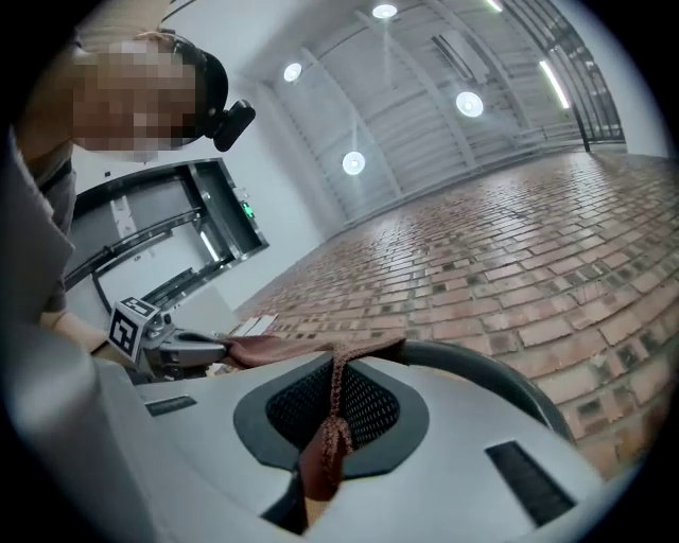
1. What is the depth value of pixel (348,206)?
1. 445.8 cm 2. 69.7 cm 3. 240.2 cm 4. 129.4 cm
1
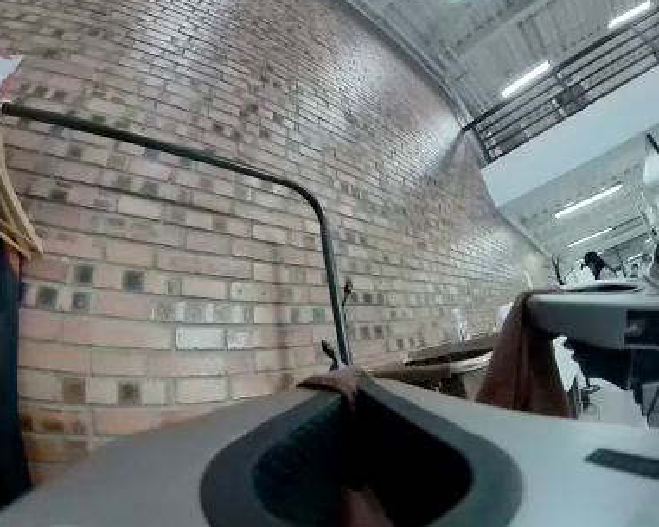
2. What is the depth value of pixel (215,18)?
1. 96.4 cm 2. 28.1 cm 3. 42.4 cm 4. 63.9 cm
1
